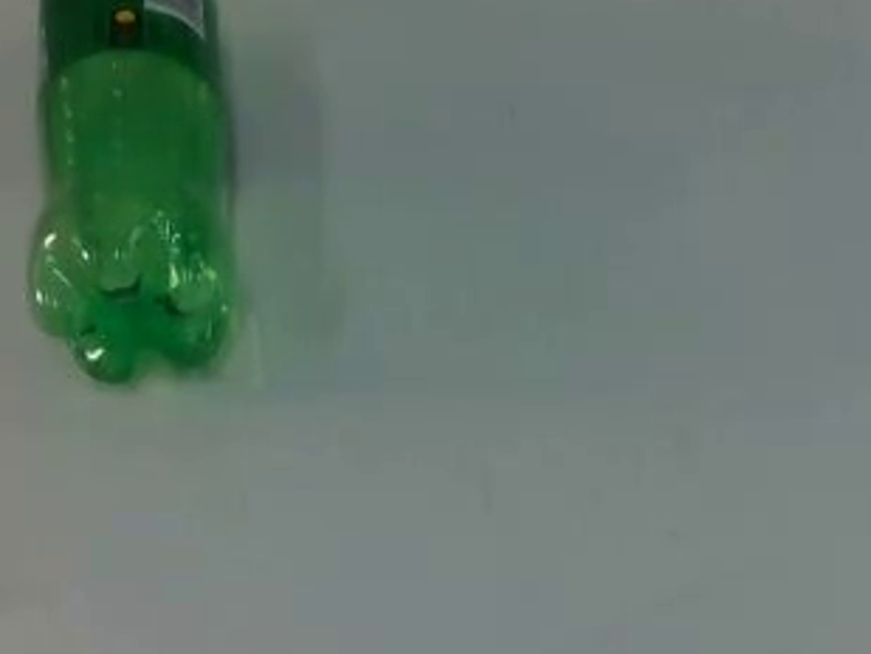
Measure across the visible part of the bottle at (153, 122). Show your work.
Physical span ≈ 6.0 cm
Edge pixels: (40, 122), (226, 122)
Span in the image = 226 - 40 = 186 px
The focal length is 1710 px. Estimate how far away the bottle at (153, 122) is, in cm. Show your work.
Depth = focal length * physical span / span in the image = 1710 * 6.0 / 186 = 55.2 cm
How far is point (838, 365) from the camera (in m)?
0.542
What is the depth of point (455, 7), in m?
0.671
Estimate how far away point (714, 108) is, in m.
0.625
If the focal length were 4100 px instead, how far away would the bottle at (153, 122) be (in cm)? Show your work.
Depth = focal length * physical span / span in the image = 4100 * 6.0 / 186 = 132.3 cm
